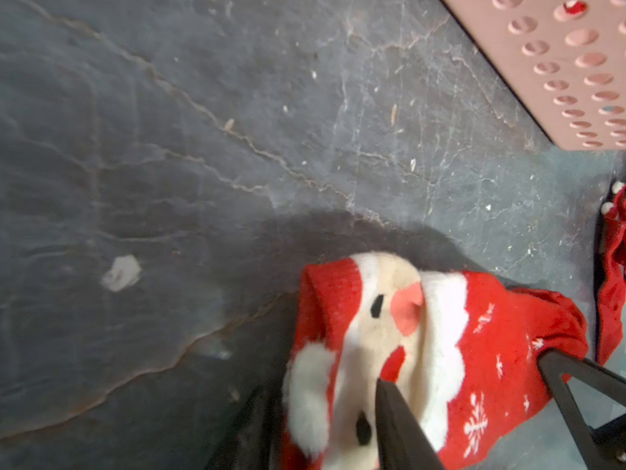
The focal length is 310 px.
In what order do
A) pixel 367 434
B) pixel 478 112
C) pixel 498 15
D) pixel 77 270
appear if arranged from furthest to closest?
pixel 478 112, pixel 498 15, pixel 367 434, pixel 77 270

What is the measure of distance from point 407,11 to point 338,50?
0.04 metres

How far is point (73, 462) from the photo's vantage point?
0.07 metres

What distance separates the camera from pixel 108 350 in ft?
0.23

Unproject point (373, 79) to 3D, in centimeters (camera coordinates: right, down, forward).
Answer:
(2.1, -5.1, 10.6)

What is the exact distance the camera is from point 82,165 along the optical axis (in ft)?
0.21

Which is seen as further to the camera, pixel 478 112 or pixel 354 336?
pixel 478 112

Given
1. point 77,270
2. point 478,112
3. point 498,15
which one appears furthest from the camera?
point 478,112

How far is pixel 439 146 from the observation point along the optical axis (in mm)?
133

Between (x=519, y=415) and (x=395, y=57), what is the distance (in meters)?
0.20

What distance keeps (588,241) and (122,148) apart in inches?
15.18

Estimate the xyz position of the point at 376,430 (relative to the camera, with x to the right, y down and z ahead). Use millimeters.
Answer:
(19, 53, 89)

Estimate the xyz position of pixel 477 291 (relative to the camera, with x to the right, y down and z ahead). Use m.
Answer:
(0.068, 0.022, 0.124)

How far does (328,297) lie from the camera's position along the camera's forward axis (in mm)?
78

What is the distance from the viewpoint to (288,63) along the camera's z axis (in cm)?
8.7

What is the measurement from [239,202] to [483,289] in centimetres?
10.6

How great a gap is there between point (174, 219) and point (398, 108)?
0.09 m

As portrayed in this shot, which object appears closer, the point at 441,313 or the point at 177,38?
the point at 177,38

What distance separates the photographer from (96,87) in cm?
6.3

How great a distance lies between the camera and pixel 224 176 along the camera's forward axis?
3.18 inches

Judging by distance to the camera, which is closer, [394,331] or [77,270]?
[77,270]

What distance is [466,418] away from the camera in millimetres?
128

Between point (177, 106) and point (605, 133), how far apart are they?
0.23 metres
